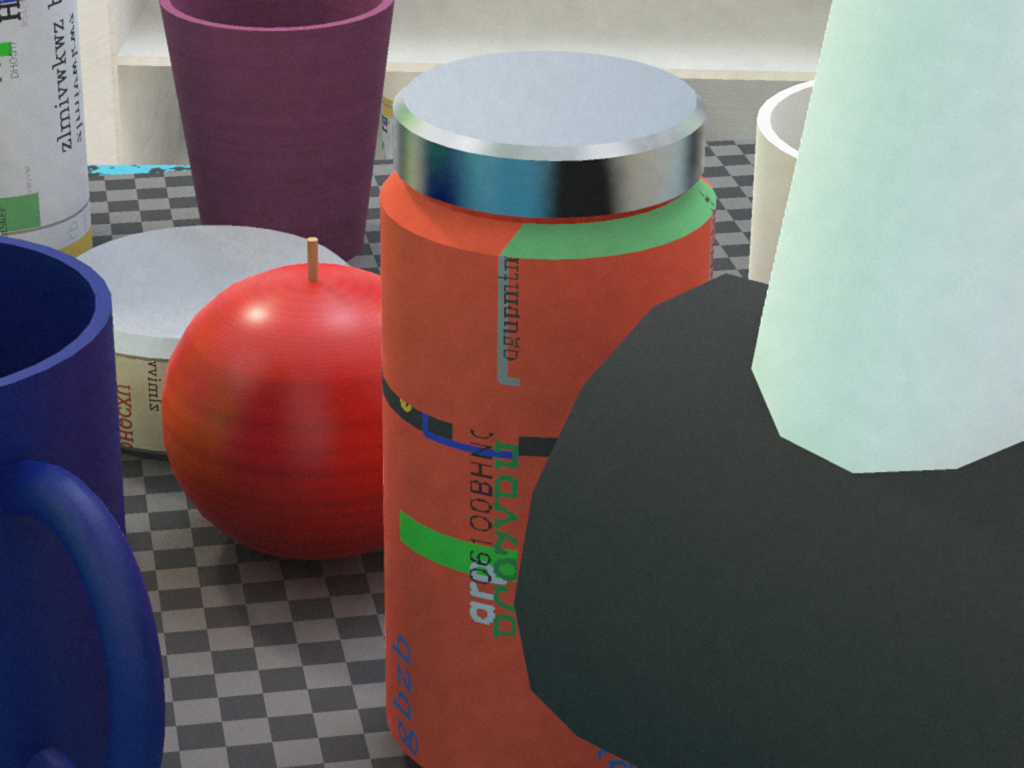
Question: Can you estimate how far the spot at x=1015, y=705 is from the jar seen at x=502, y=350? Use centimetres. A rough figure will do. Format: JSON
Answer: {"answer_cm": 15}

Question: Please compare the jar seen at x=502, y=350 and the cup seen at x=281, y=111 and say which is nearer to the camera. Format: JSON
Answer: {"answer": "jar"}

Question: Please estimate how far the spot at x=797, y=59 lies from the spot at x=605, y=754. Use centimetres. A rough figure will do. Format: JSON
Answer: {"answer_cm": 161}

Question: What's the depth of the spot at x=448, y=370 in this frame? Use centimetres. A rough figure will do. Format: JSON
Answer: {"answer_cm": 48}

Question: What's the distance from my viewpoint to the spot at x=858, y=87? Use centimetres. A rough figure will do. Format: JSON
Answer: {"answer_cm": 37}

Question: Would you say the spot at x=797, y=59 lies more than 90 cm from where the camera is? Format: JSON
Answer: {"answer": true}

